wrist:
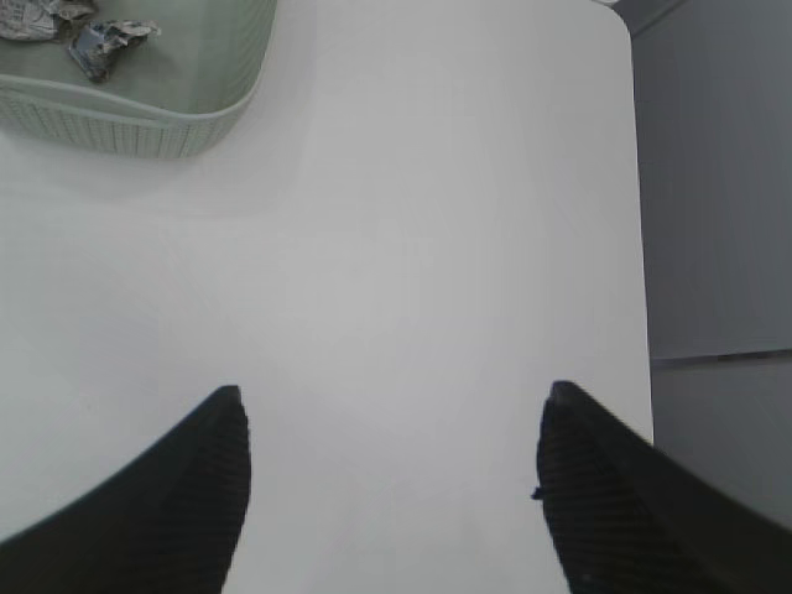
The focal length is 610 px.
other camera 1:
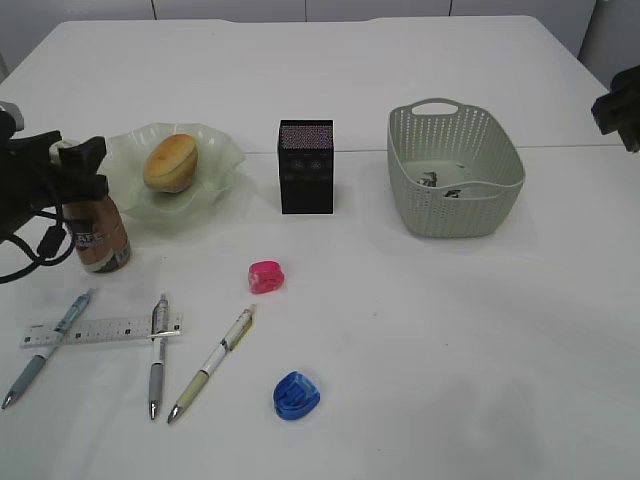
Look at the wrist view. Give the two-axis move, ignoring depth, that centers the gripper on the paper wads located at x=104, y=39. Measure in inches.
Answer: 5.9 inches left, 2.1 inches up
